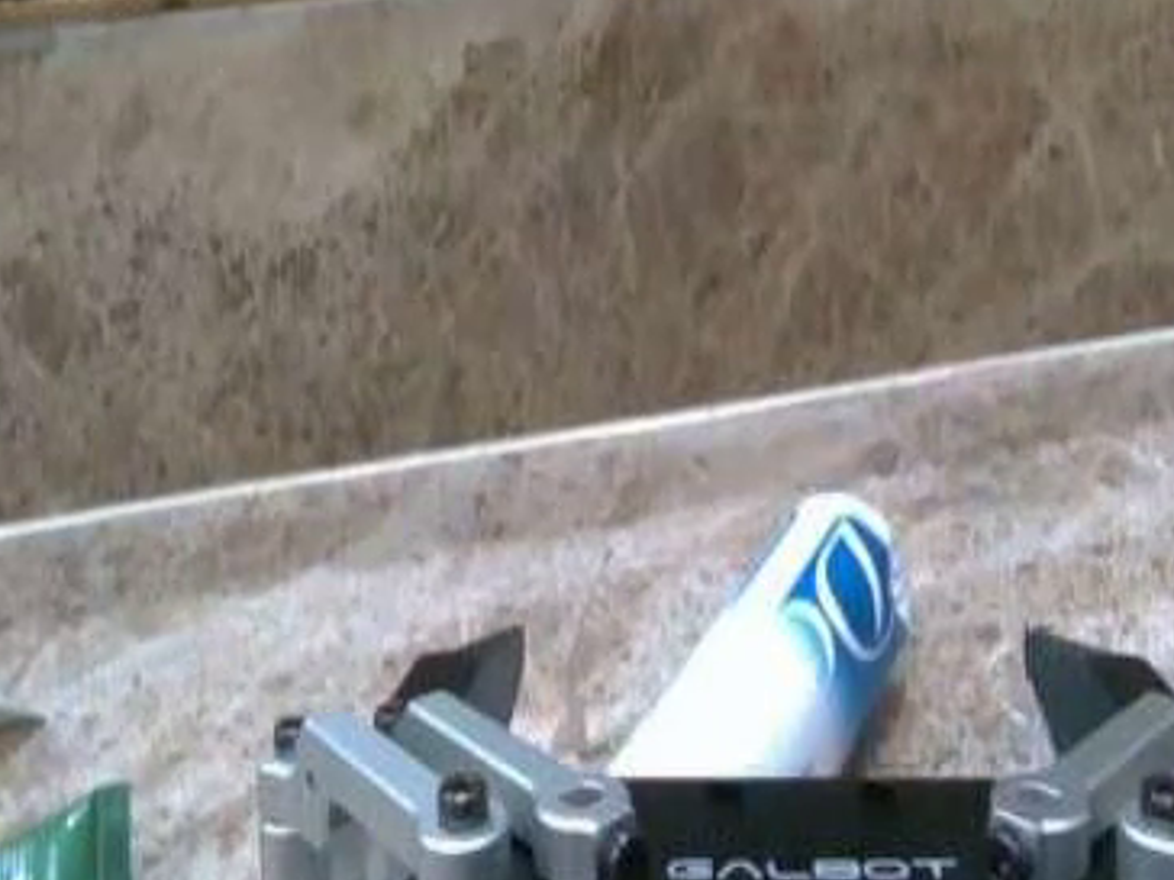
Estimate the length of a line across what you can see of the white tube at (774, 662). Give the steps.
Actual span ≈ 4.0 cm
Opposite edges: (717, 620), (868, 730)
Span in pixels = √((868 - 717)² + (730 - 620)²) = 187 px
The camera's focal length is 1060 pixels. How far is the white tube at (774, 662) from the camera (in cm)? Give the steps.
Distance from the camera = focal length × actual span / span in pixels = 1060 × 4.0 / 187 = 22.7 cm
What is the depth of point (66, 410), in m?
0.343
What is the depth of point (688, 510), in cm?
33.8
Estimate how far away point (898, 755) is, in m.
0.258
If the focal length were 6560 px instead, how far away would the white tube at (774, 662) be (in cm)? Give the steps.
Distance from the camera = focal length × actual span / span in pixels = 6560 × 4.0 / 187 = 140.3 cm
